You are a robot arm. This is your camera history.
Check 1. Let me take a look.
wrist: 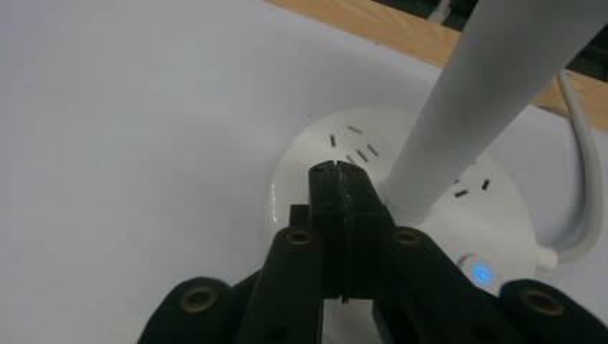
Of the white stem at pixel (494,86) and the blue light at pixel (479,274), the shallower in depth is the white stem.
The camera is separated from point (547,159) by 19.3 centimeters.
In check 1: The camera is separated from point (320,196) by 9.0 centimeters.
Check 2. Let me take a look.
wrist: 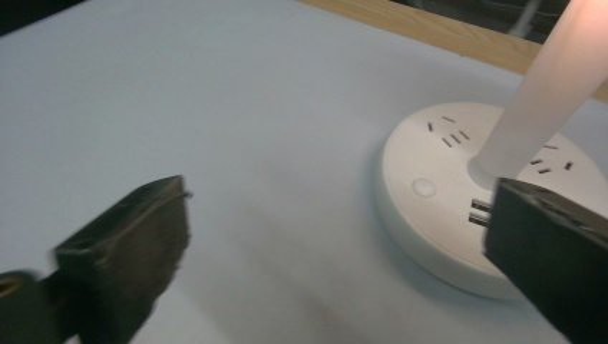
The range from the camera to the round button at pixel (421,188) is 16.0 centimeters.
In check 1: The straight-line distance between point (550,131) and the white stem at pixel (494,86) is 18.3 centimeters.
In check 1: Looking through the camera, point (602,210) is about 17.7 centimeters away.
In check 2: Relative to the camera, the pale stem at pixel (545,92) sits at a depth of 11.4 centimeters.
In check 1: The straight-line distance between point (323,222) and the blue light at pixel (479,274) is 7.6 centimeters.
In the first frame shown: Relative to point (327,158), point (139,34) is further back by 8.2 centimeters.
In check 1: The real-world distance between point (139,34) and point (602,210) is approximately 31.8 centimeters.
